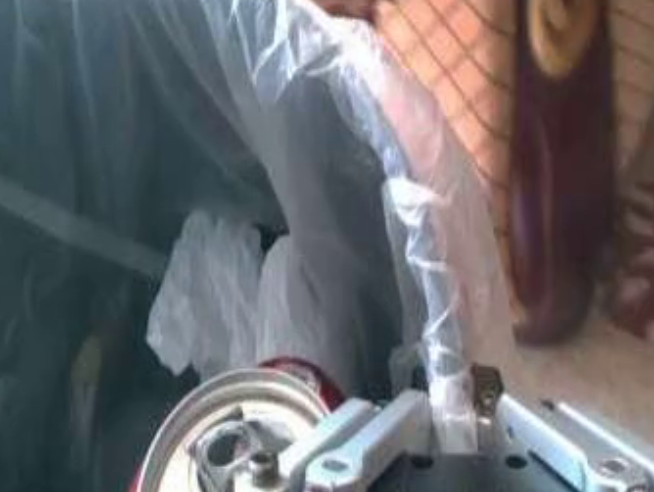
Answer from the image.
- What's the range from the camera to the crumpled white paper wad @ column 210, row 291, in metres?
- Roughly 0.284 metres.
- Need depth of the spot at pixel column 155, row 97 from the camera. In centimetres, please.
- I'd estimate 24.9 centimetres.
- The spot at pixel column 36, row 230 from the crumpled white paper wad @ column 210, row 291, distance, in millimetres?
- approx 70 millimetres
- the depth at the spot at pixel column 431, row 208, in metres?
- Maybe 0.175 metres.
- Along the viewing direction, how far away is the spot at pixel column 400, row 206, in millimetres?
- Looks like 179 millimetres.
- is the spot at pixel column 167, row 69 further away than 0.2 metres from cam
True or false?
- True
